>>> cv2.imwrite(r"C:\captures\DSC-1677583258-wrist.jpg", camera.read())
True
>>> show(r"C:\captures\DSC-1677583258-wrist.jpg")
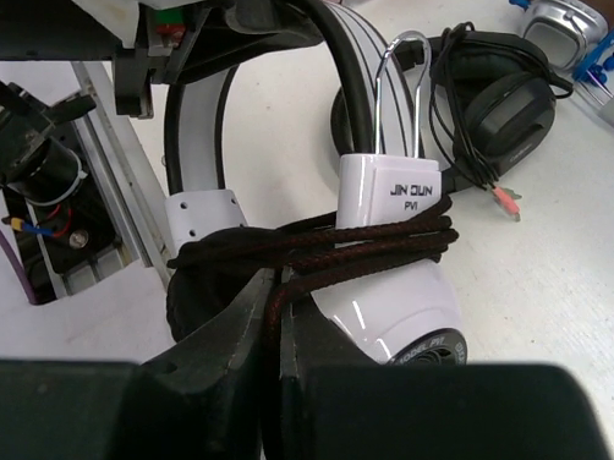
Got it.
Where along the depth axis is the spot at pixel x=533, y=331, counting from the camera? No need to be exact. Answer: Approximately 37 cm.
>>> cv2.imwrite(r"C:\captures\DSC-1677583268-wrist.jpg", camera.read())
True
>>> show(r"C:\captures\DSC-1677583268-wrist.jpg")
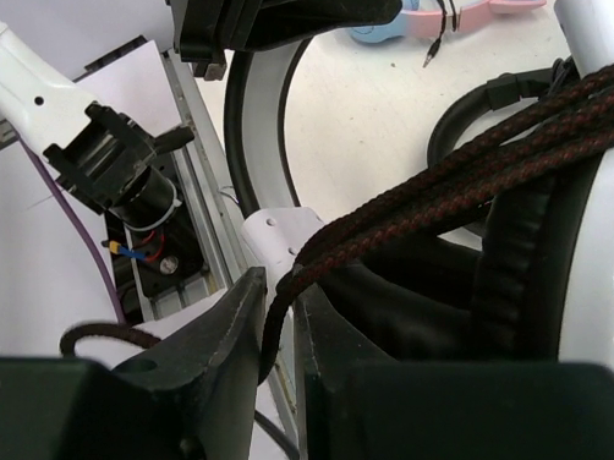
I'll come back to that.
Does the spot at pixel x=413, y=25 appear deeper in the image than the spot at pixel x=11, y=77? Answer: Yes
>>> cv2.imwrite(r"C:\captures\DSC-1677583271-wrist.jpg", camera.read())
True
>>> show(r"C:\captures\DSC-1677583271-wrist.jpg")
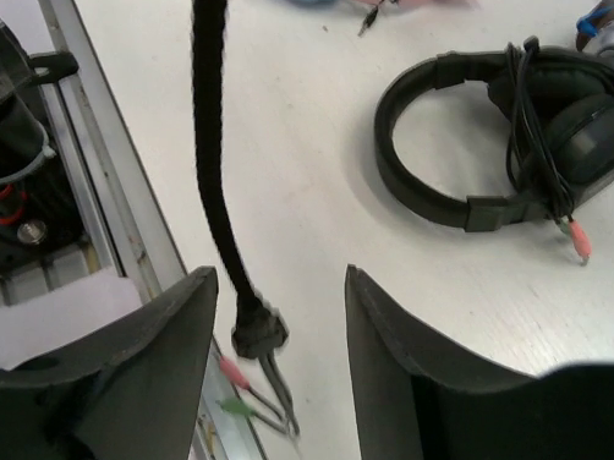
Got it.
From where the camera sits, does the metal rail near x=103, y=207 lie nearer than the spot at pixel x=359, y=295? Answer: No
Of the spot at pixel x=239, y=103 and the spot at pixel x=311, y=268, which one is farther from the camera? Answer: Looks like the spot at pixel x=239, y=103.
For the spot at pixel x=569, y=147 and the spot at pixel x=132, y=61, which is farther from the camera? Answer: The spot at pixel x=132, y=61, I'd say.
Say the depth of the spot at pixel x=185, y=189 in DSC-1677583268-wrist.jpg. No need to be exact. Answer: The depth is 52 cm.
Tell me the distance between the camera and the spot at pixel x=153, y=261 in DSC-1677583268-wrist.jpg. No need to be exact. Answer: It's about 48 cm away.
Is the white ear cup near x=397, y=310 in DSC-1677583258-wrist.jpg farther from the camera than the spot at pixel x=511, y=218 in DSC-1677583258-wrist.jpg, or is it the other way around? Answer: The spot at pixel x=511, y=218 in DSC-1677583258-wrist.jpg.
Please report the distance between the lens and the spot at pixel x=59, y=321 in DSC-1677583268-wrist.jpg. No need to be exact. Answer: Roughly 49 cm from the viewpoint.
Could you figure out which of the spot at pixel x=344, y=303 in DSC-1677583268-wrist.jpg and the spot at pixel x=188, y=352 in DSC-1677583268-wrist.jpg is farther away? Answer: The spot at pixel x=344, y=303 in DSC-1677583268-wrist.jpg is further.
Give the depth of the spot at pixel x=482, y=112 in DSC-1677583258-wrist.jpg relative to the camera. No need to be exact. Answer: Around 36 cm.
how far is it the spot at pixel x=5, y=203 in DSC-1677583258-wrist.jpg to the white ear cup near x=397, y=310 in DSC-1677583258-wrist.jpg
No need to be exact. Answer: My estimate is 50 cm.
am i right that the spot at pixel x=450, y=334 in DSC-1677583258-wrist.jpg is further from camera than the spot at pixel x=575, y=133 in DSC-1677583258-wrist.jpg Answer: No
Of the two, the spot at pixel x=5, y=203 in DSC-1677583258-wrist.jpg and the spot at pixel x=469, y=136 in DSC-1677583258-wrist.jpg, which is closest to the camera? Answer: The spot at pixel x=469, y=136 in DSC-1677583258-wrist.jpg is the nearer one.
